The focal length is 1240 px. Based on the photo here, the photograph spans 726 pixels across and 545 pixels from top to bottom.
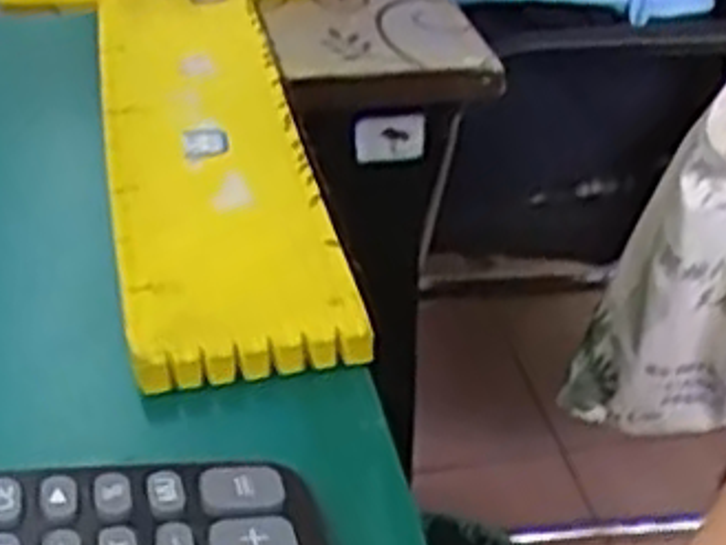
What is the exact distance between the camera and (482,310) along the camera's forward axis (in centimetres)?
173.6

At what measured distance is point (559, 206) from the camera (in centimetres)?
121.2

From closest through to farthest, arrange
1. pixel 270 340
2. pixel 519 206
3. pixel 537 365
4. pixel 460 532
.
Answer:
pixel 270 340 < pixel 460 532 < pixel 519 206 < pixel 537 365

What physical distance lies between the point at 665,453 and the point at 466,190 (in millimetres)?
630

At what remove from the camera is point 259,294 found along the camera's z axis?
0.437 m

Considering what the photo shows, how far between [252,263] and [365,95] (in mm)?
400

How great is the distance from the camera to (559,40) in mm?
1113

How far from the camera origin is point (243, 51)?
2.011ft

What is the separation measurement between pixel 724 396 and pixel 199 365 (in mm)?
945

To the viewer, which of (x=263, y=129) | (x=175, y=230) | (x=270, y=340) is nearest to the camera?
(x=270, y=340)

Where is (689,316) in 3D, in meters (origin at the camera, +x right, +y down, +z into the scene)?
(0.312, 0.042, 1.169)

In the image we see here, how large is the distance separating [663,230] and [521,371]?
62.2cm

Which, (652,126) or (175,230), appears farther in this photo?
(652,126)

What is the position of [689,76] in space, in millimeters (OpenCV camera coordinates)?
(328, -198, 1236)

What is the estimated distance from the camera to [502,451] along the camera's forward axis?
150.9 centimetres

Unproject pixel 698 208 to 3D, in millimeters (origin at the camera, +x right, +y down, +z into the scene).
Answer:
(299, -58, 1092)

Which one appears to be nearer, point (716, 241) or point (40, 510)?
point (40, 510)

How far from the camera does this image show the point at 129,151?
522 millimetres

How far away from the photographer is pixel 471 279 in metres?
1.783

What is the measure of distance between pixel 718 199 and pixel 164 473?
835 millimetres

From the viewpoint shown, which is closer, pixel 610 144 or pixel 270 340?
pixel 270 340

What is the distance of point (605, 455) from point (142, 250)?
120.8 cm

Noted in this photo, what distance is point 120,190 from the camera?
499mm
